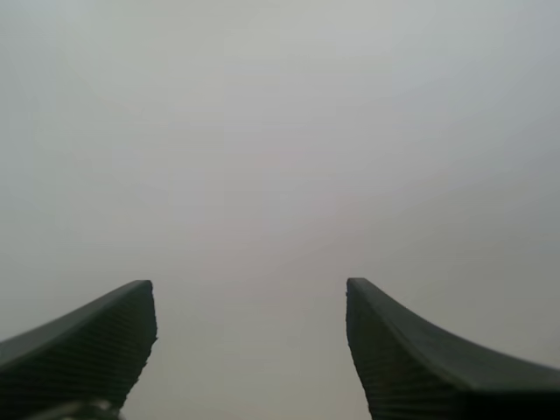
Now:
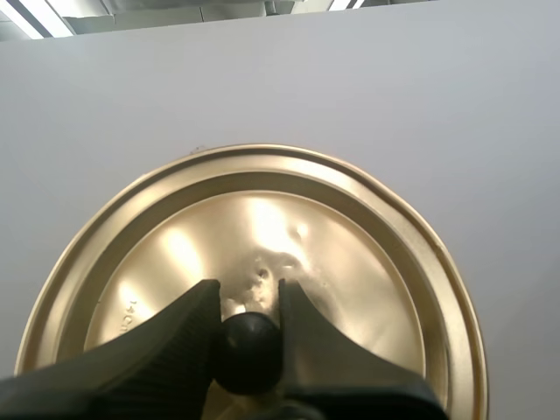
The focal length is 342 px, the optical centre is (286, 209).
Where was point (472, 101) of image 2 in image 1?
out of view
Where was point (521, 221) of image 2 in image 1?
out of view
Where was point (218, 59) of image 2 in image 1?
out of view
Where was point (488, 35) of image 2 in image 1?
out of view
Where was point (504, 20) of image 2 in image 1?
out of view
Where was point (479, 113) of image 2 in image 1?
out of view
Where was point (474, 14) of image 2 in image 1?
out of view
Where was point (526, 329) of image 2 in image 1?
out of view
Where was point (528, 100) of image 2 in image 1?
out of view
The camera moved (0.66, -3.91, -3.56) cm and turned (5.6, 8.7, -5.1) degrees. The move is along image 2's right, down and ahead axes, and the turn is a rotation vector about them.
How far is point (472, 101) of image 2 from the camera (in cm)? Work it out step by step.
Same point in image 1: out of view, so can't triangulate
Depth ≈ 41.6 cm
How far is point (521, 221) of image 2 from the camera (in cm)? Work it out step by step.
Same point in image 1: out of view, so can't triangulate
Depth ≈ 44.4 cm
